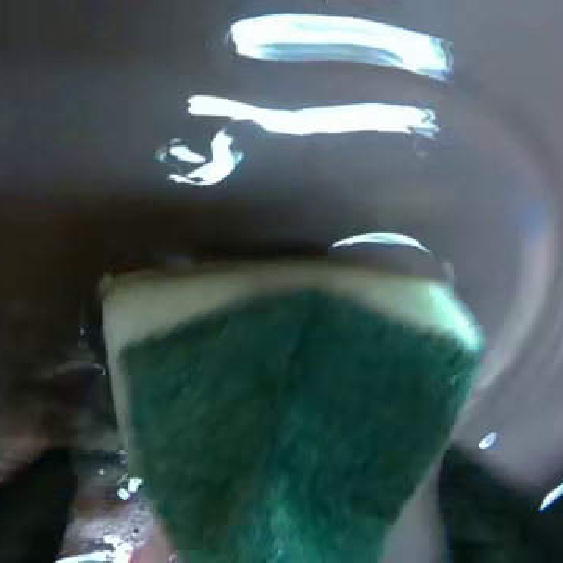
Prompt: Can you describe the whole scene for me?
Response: A sponge with a dark green scouring face and a pale edge fills the lower middle of the view, between dark shapes at the bottom corners. Behind it is a shiny, greyish-brown surface with bright white reflections. The picture is rather blurry, and there are small glints at the lower left that look wet.

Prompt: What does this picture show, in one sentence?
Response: A blurry close-up shows a green and pale sponge against a glossy, greyish surface with bright reflections.

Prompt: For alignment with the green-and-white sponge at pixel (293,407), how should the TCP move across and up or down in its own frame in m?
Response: 0.007 to the right, 0.016 up

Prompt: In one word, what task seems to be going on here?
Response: Cleaning

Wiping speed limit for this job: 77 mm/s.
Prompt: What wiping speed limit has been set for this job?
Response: 77 mm/s

